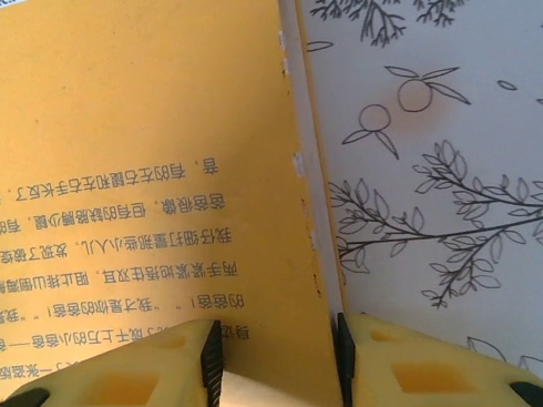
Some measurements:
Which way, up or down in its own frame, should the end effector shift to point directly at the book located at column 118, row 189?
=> up
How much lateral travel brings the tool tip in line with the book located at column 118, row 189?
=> 3.4 centimetres left
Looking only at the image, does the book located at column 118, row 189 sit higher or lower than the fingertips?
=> higher
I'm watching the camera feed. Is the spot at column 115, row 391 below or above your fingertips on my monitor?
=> below
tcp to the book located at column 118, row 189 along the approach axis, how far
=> approximately 1.3 centimetres
